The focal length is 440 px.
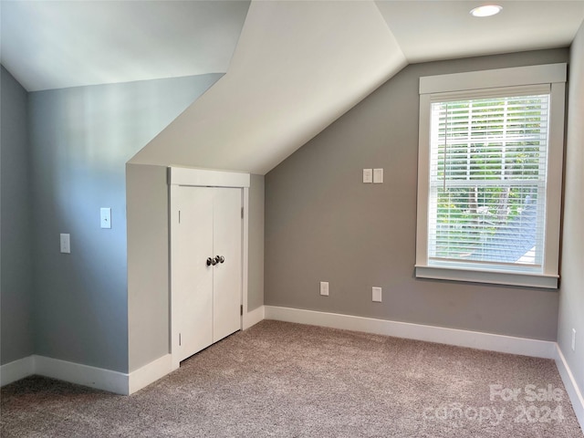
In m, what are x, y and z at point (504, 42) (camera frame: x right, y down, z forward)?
(1.46, -1.21, 3.05)

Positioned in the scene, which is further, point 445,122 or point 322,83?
point 445,122

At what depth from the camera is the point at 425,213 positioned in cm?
356

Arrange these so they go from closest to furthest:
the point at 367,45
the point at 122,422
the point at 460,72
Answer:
the point at 122,422 → the point at 367,45 → the point at 460,72

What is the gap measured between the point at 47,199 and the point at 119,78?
928mm

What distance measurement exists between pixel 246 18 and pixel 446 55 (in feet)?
6.45

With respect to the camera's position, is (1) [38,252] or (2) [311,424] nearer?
(2) [311,424]

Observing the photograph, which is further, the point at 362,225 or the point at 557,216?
the point at 362,225

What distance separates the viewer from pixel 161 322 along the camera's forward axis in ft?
9.52

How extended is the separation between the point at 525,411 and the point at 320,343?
1514 mm

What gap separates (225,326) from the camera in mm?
3623

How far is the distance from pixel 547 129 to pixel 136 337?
10.3 feet

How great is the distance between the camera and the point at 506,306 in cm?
337

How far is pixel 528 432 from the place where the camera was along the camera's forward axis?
88.2 inches

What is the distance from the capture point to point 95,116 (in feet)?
8.71

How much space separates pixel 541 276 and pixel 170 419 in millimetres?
2686

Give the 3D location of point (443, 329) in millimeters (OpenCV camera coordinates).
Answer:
(1215, 886, 3555)

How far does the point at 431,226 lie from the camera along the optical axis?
3.59 m

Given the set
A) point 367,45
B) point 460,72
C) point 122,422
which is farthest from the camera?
point 460,72

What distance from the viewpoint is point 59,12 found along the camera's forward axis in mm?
2137

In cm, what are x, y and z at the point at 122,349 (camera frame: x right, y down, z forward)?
(-101, 77, 265)

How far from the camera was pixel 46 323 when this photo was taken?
2.89 meters

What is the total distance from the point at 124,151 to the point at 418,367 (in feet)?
7.78
